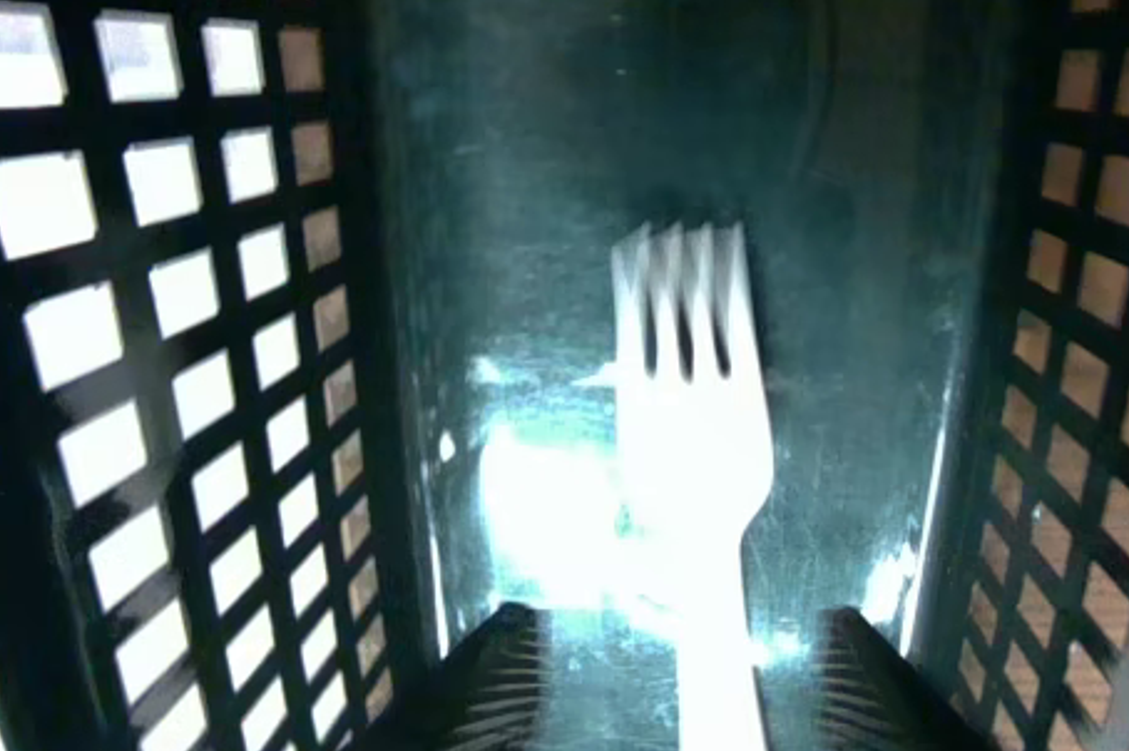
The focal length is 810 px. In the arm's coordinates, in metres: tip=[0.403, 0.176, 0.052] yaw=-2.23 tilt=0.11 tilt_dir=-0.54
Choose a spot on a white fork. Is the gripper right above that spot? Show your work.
White fork: pixel (692, 399)
Going straight down, the gripper lands at: (681, 458)
Offset right in the image ≈ 0.002 m
Offset up in the image ≈ 0.013 m
Image right, in the arm's axes = (cos(yaw), sin(yaw)) = (cos(-2.23), sin(-2.23)) = (-0.612, -0.790)
Image up, in the arm's axes = (-sin(yaw), cos(yaw)) = (0.790, -0.612)
Move = offset right × image right + offset up × image up = 0.002 × (-0.612, -0.790) + 0.013 × (0.790, -0.612) = (0.009, -0.010) m
Goal = tip + move = (0.403, 0.176) + (0.009, -0.010) = (0.412, 0.166) m
Distance to move = √(0.009² + (-0.010)²) = 0.013 m
Lined up (within 0.02 m)? 0.013 < 0.02, so yes
